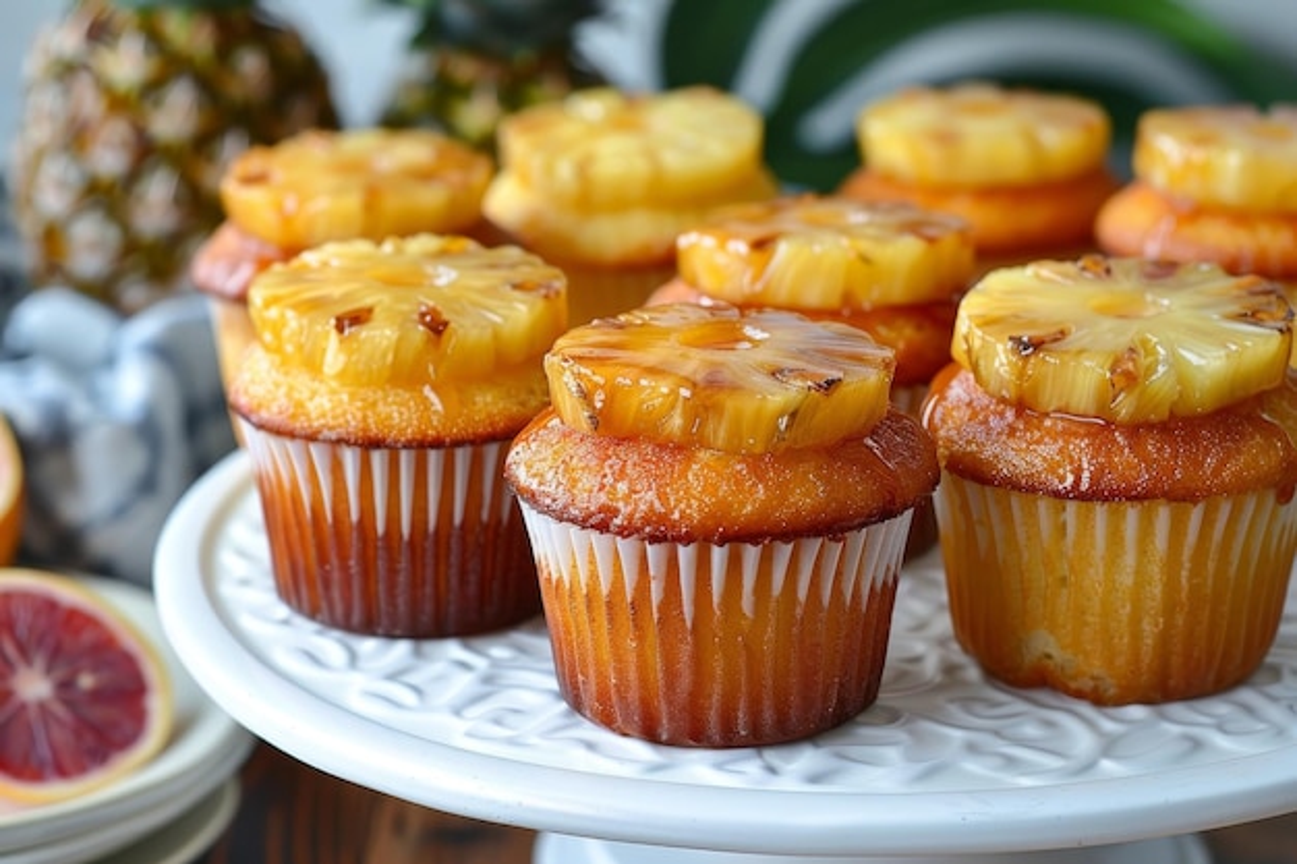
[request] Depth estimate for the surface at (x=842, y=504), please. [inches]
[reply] Looking through the camera, the surface at (x=842, y=504) is about 19.1 in away.
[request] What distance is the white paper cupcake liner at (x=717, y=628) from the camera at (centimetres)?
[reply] The camera is separated from the white paper cupcake liner at (x=717, y=628) by 49.5 cm.
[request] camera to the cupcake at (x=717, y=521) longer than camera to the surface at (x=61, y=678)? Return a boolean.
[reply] False
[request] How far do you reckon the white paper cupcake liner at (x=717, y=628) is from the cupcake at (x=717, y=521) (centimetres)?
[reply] distance from the white paper cupcake liner at (x=717, y=628) to the cupcake at (x=717, y=521) is roughly 2.6 cm
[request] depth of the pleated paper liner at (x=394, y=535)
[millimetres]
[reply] The pleated paper liner at (x=394, y=535) lies at roughly 548 mm from the camera.
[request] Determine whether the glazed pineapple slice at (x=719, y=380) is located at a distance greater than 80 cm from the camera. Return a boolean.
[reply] False
